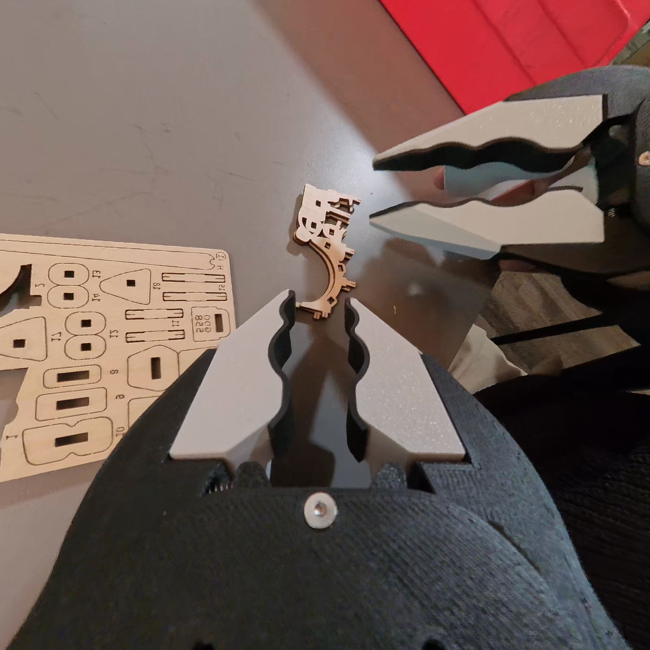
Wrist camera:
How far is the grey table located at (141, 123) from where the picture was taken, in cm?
around 14.5cm
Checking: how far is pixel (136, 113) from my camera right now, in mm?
around 146mm
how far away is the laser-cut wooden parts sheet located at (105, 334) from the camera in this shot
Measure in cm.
around 11.2cm
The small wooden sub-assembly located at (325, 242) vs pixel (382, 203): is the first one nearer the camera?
yes
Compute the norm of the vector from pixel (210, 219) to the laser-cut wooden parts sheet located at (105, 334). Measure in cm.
around 7.6cm
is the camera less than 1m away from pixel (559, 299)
no
